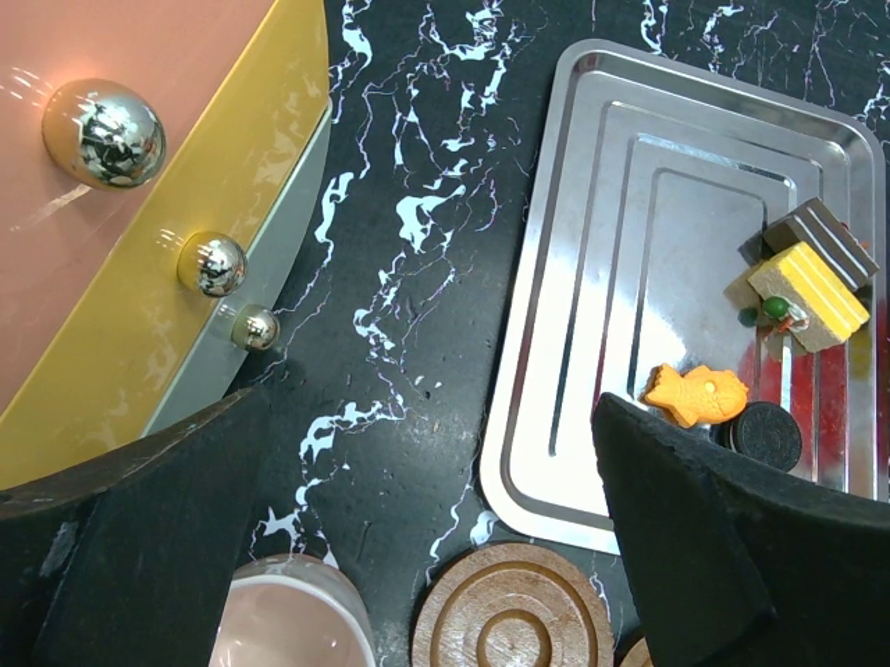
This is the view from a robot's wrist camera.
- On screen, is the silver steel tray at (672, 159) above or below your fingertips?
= above
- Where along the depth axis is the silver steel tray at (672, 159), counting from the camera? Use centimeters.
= 38.6
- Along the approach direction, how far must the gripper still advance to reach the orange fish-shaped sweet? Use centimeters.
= 10.2
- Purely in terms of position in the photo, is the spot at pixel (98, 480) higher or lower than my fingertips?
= lower
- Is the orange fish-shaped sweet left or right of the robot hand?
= right
